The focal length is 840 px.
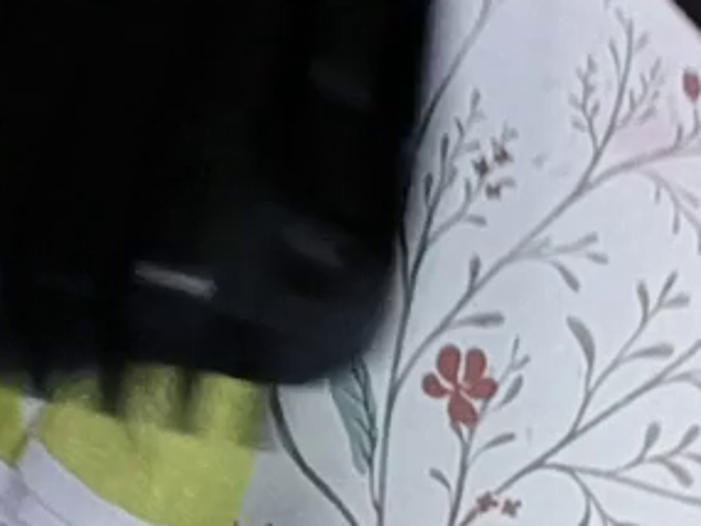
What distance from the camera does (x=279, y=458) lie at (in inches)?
6.42

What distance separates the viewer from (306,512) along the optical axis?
6.30 inches

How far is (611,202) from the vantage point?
18.0 centimetres

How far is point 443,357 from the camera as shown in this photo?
0.170 m

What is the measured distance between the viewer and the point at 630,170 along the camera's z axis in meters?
0.183

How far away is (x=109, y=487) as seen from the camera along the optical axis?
13.7 centimetres

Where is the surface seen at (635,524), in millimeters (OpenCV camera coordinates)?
(58, 54, 160)

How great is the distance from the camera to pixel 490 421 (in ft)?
0.545

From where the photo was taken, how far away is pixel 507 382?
0.168 m

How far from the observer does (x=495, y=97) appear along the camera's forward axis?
0.187 meters

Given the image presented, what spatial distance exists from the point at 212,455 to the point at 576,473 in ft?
0.239

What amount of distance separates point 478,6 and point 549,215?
0.055 metres

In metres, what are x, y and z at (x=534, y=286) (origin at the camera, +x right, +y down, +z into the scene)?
(0.039, 0.005, 0.175)

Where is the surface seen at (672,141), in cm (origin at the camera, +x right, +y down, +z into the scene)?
(7.5, -2.7, 18.5)

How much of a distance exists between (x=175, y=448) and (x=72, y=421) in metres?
0.019
